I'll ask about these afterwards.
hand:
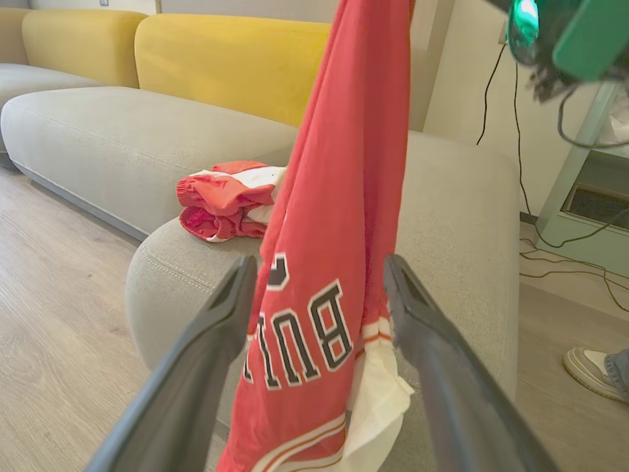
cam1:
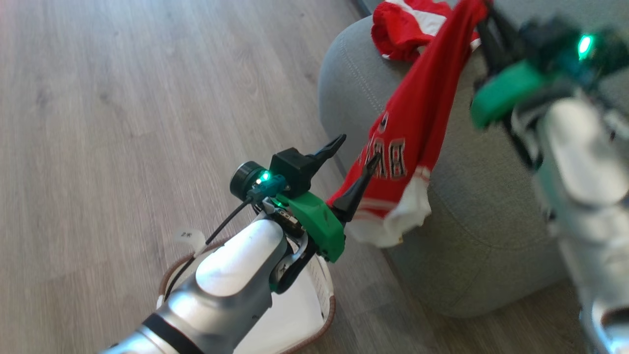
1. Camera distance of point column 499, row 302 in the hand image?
around 41.7 cm
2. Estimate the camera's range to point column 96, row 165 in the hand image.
around 91.4 cm
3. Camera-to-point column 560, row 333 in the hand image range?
around 86.2 cm
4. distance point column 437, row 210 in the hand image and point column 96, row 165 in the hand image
around 92.1 cm
